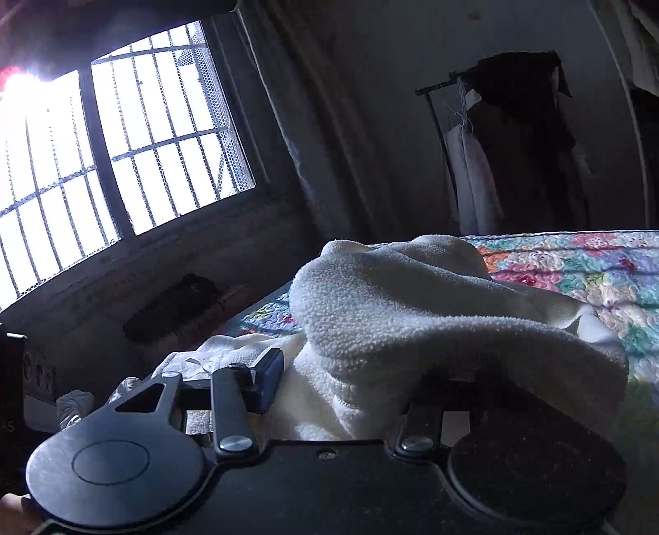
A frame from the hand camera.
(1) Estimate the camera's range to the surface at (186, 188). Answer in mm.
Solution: It's roughly 1316 millimeters from the lens.
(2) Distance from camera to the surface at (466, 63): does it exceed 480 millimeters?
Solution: Yes.
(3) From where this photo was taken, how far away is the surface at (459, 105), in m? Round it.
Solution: Looks like 0.93 meters.
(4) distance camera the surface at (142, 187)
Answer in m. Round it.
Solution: Close to 1.16 meters.
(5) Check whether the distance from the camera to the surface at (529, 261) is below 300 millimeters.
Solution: No.
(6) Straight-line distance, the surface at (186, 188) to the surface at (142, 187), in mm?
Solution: About 226 millimeters apart.
